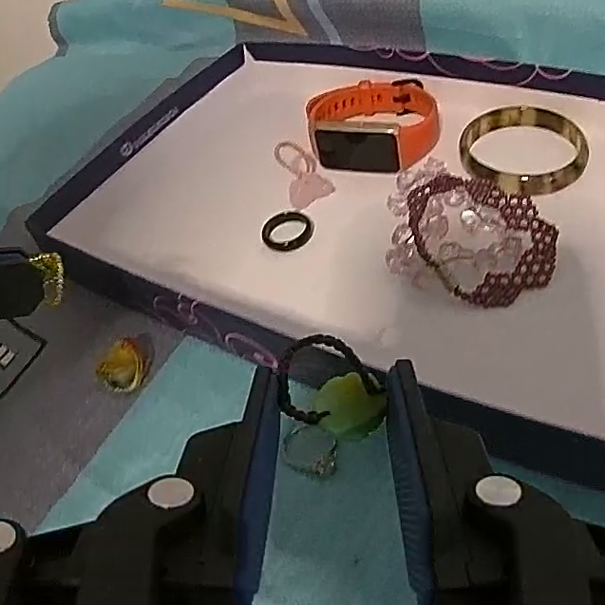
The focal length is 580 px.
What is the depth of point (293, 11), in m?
0.413
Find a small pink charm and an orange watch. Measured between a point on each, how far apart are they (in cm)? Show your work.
Small pink charm: at (307, 185), depth: about 27.5 cm
Orange watch: at (344, 146), depth: about 27.2 cm
Difference across the image: about 2.5 cm
Depth difference = 27.5 - 27.2 = 0.3 cm
Total distance = sqrt(difference across the image^2 + depth difference^2) = sqrt(2.5^2 + 0.3^2) = 2.5 cm
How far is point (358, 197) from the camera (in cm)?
26.6
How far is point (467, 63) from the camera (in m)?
0.289
